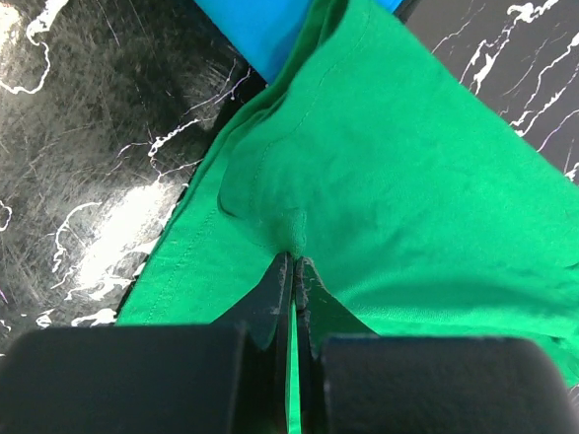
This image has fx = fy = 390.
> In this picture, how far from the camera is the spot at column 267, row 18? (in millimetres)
~146 mm
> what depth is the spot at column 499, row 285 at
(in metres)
~0.325 m
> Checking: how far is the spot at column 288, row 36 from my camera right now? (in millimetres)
~155 mm
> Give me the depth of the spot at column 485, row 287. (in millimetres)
~316 mm
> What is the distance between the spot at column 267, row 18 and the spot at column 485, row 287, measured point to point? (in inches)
~10.9 in
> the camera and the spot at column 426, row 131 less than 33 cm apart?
yes
